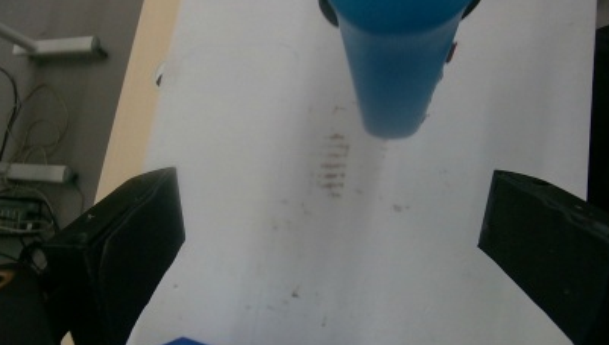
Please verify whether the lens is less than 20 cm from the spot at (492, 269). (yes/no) no
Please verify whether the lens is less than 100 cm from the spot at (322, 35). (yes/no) yes
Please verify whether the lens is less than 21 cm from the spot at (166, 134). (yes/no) no
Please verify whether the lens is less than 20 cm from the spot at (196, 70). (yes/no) no
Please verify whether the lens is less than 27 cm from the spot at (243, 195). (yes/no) no
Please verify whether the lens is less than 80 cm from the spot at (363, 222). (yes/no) yes
